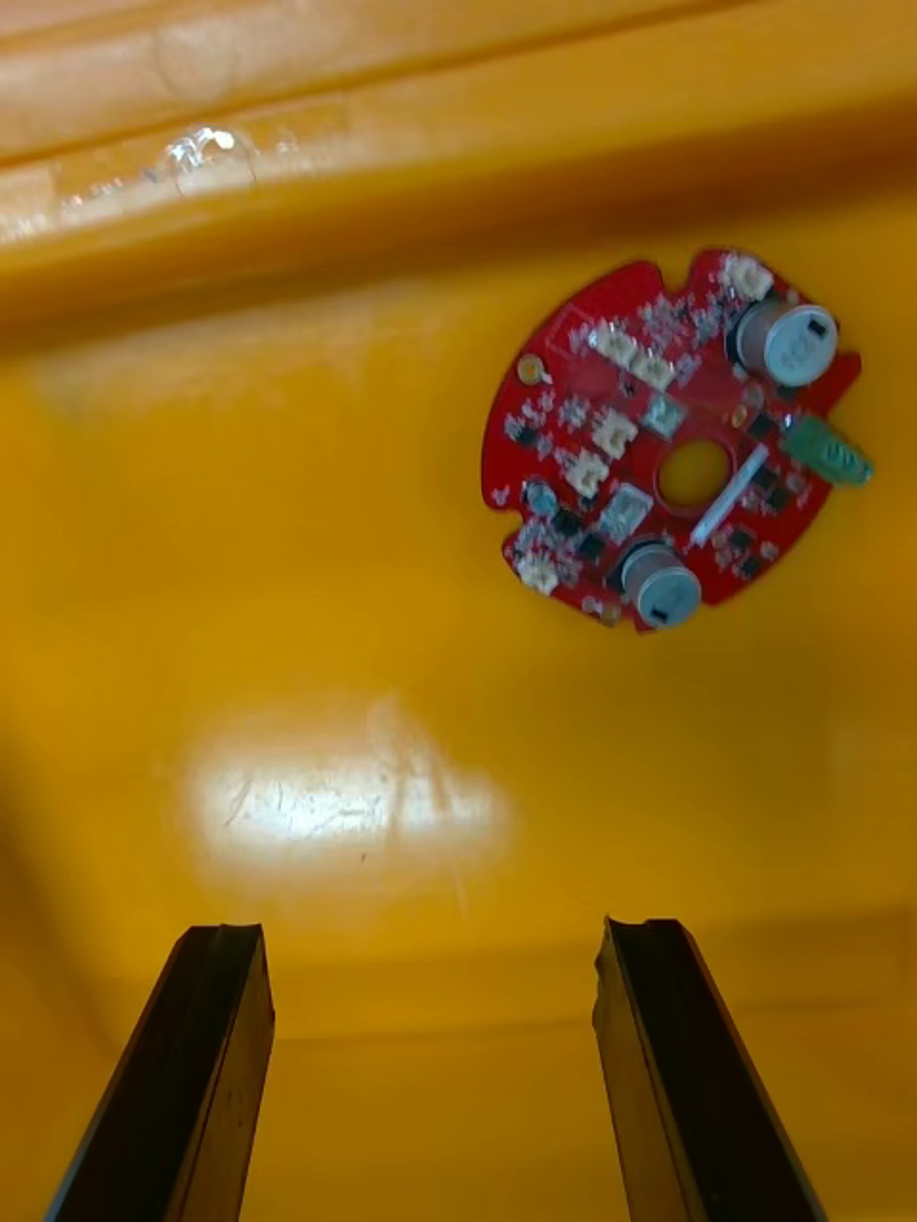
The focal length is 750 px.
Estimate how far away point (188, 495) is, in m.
0.201
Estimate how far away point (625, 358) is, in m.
0.164
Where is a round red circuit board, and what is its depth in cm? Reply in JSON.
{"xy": [669, 442], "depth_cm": 18.0}
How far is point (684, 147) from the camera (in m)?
0.115
